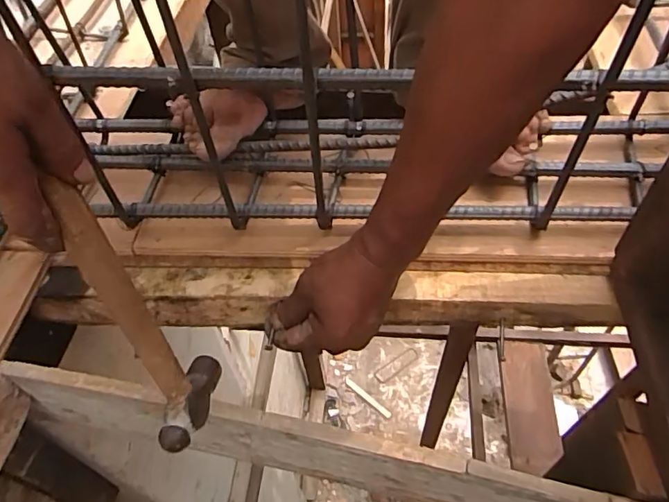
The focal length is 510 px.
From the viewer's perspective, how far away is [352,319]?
0.406 metres

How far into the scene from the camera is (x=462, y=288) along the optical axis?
1.560 ft

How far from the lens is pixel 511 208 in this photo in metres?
0.478

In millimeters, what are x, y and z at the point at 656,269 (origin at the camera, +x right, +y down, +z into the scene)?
(242, 14, 386)

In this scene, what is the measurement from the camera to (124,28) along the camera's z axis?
74.3 centimetres

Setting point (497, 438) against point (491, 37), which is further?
point (497, 438)

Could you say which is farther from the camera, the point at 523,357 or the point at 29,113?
the point at 523,357

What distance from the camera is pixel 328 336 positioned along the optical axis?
0.417 meters

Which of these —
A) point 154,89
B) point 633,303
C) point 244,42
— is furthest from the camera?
point 154,89

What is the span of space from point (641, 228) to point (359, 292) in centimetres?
22.7

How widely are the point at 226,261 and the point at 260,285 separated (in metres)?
0.049

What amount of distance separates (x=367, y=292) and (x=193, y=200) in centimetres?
25.8

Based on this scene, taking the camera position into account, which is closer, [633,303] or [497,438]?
[633,303]

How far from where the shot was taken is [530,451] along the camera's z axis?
4.730 feet

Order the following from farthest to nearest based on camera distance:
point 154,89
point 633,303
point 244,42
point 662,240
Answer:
point 154,89 → point 244,42 → point 633,303 → point 662,240

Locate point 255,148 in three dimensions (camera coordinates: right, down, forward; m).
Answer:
(-0.082, -0.106, 0.531)

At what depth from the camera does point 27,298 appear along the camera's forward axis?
49.9 cm

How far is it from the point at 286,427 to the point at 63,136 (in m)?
0.266

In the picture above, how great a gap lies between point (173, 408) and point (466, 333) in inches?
53.91

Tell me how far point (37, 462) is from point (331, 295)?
542 mm

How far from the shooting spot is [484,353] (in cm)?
155.2

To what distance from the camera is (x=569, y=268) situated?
484mm

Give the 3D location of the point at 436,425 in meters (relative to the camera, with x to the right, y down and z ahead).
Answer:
(0.416, 0.712, 2.095)
